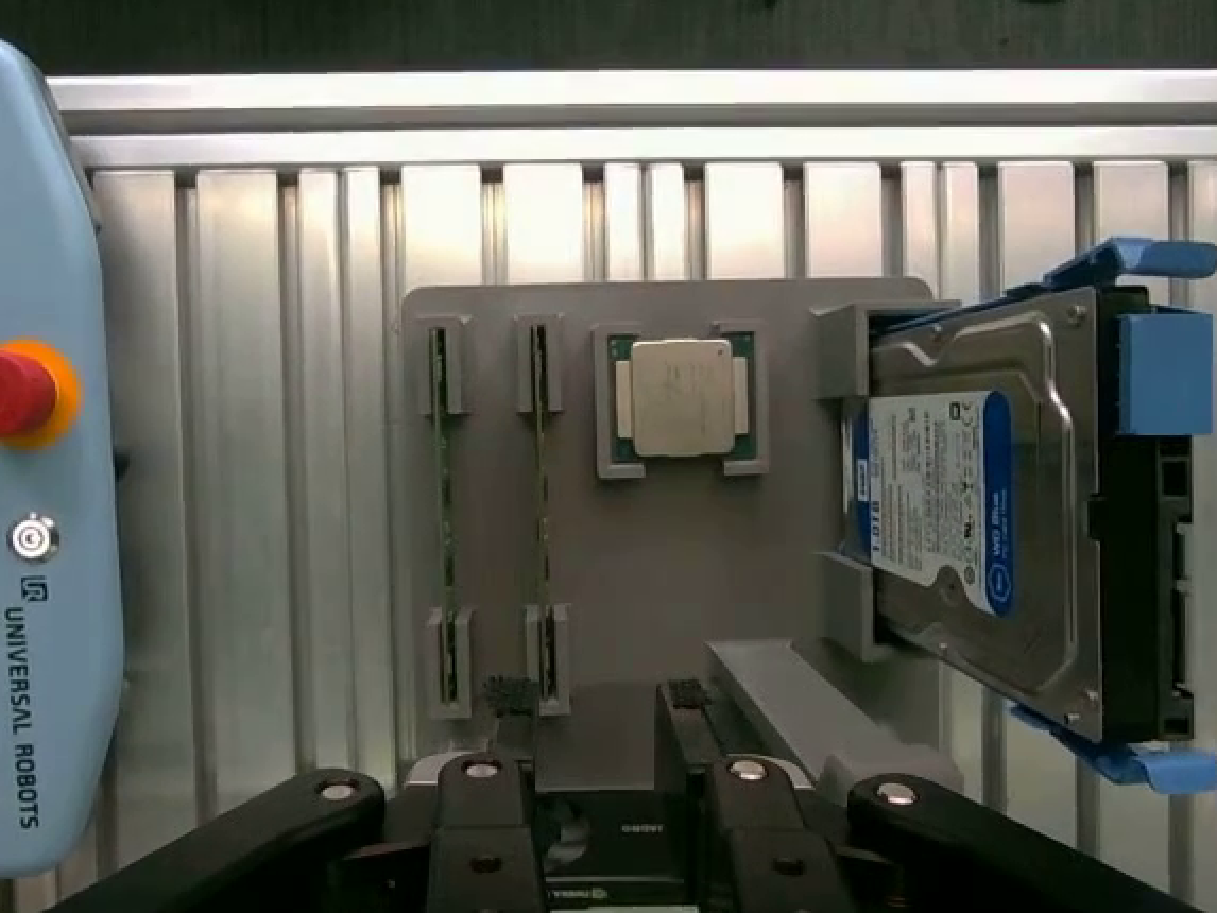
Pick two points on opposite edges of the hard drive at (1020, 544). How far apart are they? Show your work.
Real span: about 10.4 cm
Endpoints: (1012, 696), (1035, 285)
Span in pixels = sqrt((1035 - 1012)^2 + (696 - 285)^2) = 412 px
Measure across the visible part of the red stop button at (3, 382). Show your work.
Real span: about 2.8 cm
Endpoints: (3, 351), (3, 438)
Span in pixels = 438 - 351 = 87 px
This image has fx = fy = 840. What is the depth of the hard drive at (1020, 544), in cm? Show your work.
Distance from the camera = focal length * real span / span in pixels = 840 * 10.4 / 412 = 21.2 cm
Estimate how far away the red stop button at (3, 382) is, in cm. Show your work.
Distance from the camera = focal length * real span / span in pixels = 840 * 2.8 / 87 = 27.0 cm
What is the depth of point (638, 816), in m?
0.286
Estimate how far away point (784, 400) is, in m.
0.326
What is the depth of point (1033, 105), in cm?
33.6
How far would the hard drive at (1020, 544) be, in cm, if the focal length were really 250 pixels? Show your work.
Distance from the camera = focal length * real span / span in pixels = 250 * 10.4 / 412 = 6.3 cm
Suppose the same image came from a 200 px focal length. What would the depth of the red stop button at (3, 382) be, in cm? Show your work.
Distance from the camera = focal length * real span / span in pixels = 200 * 2.8 / 87 = 6.4 cm
